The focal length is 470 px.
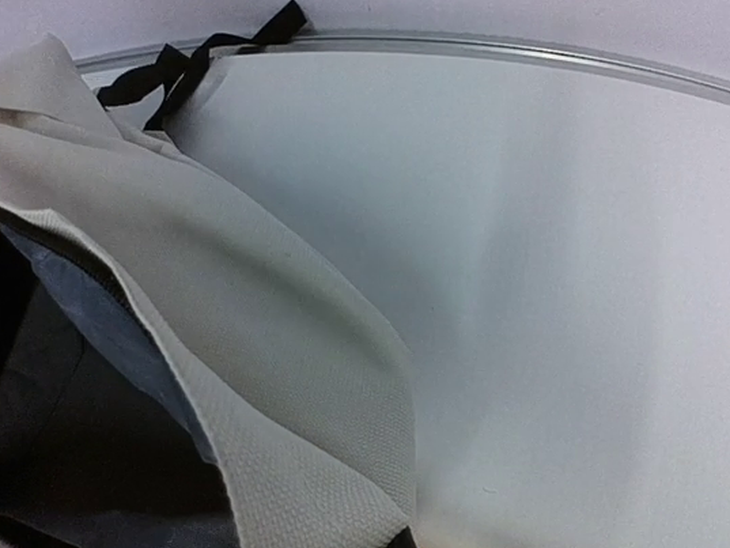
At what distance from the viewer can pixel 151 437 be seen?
0.199m

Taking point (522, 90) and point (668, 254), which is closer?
point (668, 254)

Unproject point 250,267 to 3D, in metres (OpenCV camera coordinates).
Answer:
(-0.046, -0.003, 0.185)

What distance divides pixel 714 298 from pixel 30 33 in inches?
29.75

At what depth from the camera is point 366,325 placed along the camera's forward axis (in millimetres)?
197

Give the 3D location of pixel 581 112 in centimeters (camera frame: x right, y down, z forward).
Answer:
(13.8, -10.5, 26.8)

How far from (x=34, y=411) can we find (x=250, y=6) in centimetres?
36.4

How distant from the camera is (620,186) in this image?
241 millimetres

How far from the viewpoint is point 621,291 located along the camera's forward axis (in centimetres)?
21.9

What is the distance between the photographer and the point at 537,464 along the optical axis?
0.643 ft

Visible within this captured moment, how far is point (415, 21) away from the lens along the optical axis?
341 mm

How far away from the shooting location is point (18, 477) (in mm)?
196

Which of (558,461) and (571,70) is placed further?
(571,70)

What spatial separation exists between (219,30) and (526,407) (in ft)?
1.392

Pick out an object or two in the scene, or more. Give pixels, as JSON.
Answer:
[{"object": "bag", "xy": [275, 373]}]

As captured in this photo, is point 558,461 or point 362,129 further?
point 362,129

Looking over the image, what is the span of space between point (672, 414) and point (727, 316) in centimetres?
6.5

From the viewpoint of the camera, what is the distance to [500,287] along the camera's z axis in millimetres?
235
